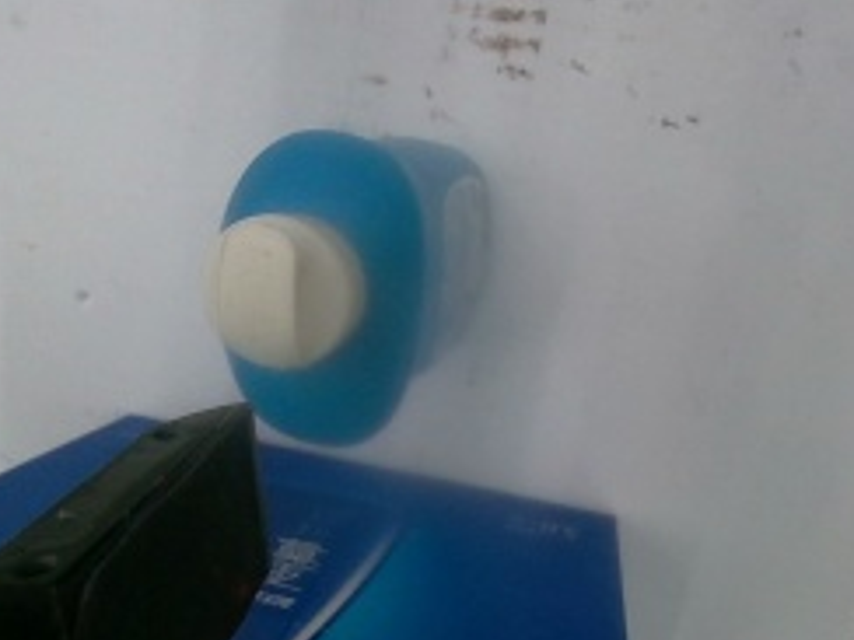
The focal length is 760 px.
1. Ignore everything else; how wide is the white cap at pixel (285,281)?
3.2 centimeters
2. How far do you reckon the white cap at pixel (285,281) is from the bottle at pixel (351,250)?
2.2 centimeters
3. I'd like the distance from the camera to the white cap at pixel (285,281).
15.4 centimeters
